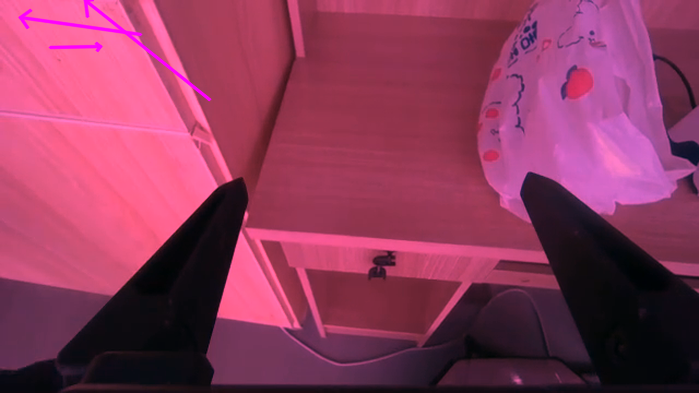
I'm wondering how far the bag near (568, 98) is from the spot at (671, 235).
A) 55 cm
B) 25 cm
B) 25 cm
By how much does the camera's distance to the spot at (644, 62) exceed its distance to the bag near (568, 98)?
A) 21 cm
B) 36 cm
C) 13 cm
C) 13 cm
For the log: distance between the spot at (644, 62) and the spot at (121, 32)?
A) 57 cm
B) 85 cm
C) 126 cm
A) 57 cm
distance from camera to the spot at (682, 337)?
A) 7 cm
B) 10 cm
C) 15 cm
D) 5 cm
A) 7 cm
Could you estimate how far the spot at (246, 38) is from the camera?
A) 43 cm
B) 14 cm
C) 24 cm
A) 43 cm
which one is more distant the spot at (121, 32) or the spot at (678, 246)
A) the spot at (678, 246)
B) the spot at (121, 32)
A) the spot at (678, 246)
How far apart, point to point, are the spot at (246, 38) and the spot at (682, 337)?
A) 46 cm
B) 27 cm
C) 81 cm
A) 46 cm
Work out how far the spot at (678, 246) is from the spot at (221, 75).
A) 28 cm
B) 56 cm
B) 56 cm
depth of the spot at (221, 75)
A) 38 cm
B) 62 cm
A) 38 cm
